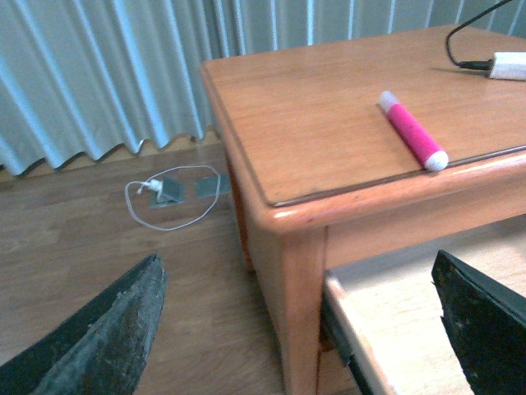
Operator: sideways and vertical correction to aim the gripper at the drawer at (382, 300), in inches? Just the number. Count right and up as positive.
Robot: (+5.2, -8.9)
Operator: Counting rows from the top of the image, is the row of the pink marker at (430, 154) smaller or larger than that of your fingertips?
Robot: smaller
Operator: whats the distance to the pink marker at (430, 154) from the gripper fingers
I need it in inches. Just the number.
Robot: 7.5
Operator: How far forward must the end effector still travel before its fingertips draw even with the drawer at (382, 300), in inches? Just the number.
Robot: 7.8
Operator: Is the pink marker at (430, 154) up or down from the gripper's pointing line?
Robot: down
